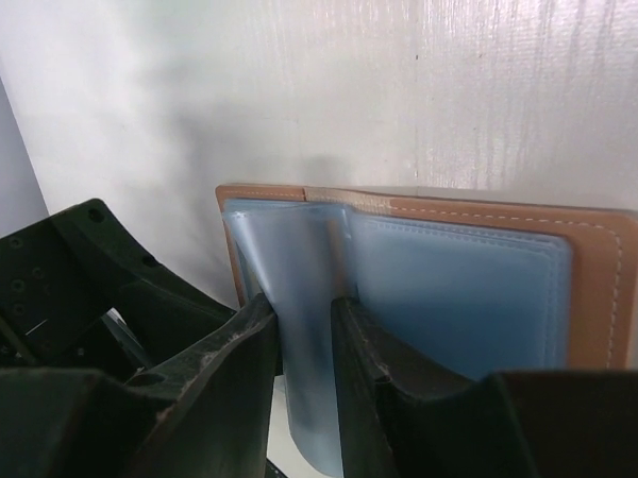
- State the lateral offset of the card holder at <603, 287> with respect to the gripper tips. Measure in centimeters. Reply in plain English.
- I need to move sideways to line up with the card holder at <603, 287>, and the move is 6.5 centimeters right.
